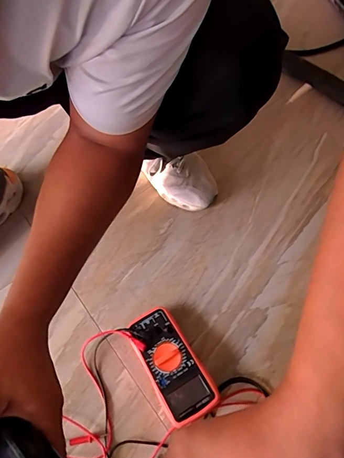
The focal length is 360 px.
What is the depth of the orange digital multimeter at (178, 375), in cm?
57.1
